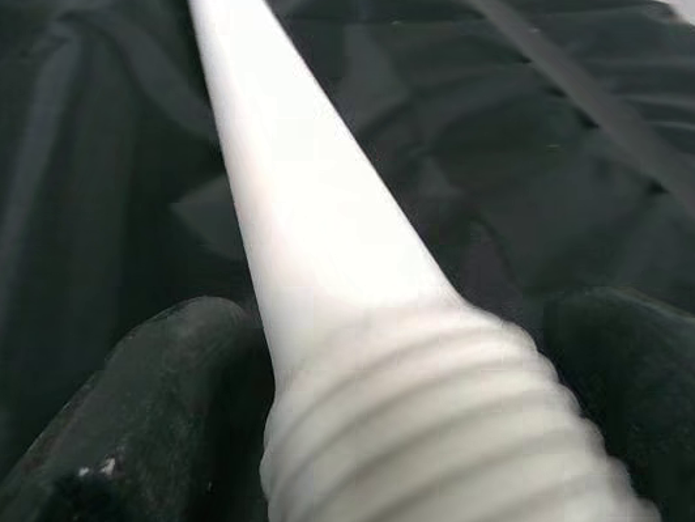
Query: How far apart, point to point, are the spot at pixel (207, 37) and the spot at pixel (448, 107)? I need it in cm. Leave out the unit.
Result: 7.6
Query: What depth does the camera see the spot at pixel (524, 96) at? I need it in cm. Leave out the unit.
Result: 16.7
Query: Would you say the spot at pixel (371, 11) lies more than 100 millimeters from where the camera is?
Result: yes
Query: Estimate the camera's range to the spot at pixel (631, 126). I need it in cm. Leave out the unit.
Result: 15.6
